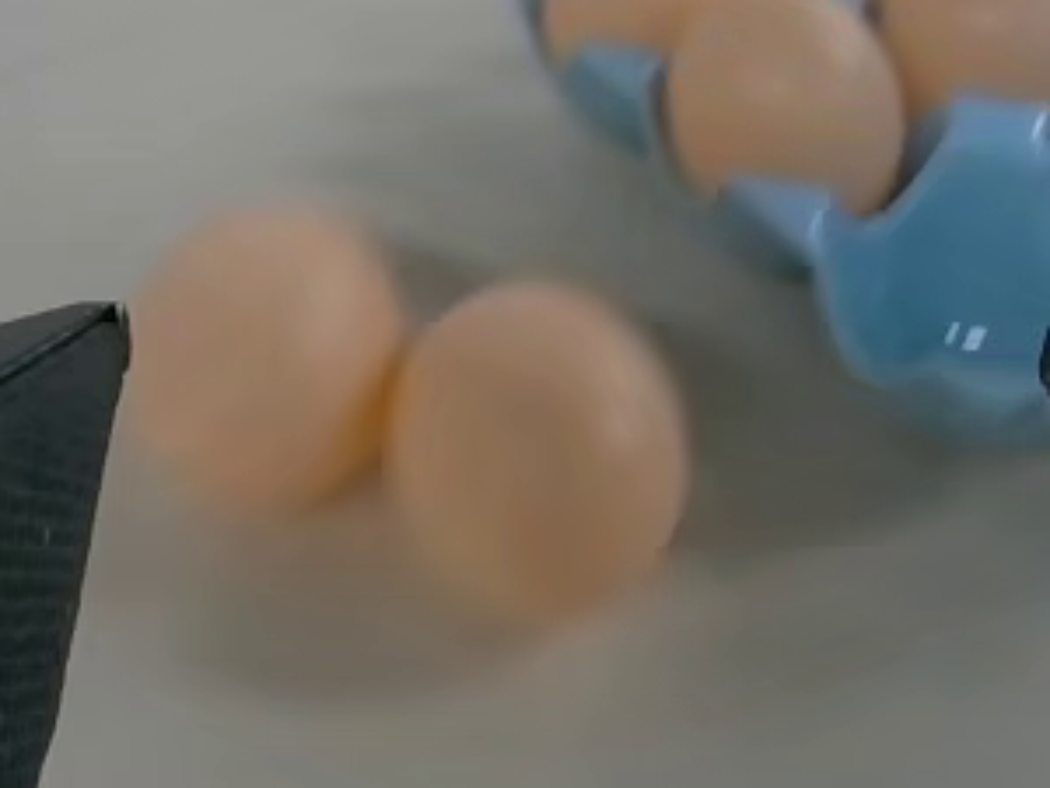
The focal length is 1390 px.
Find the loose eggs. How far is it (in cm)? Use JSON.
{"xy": [540, 443], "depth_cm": 16.6}
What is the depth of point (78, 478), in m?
0.093
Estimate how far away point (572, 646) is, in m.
0.169
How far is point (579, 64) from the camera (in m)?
0.245
